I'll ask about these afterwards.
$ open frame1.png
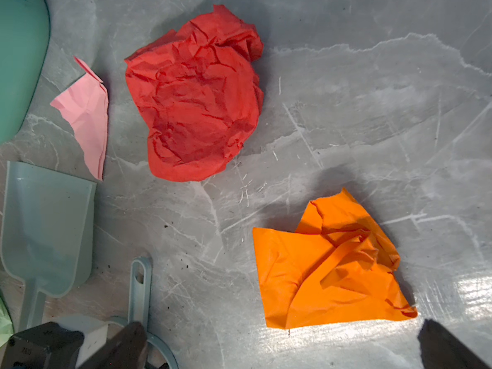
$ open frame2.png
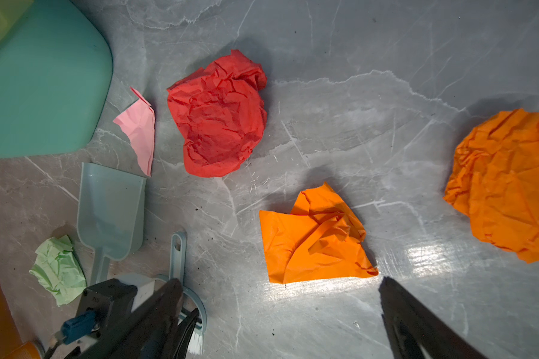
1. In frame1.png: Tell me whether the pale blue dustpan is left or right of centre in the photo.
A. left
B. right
A
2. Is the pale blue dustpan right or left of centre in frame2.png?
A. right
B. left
B
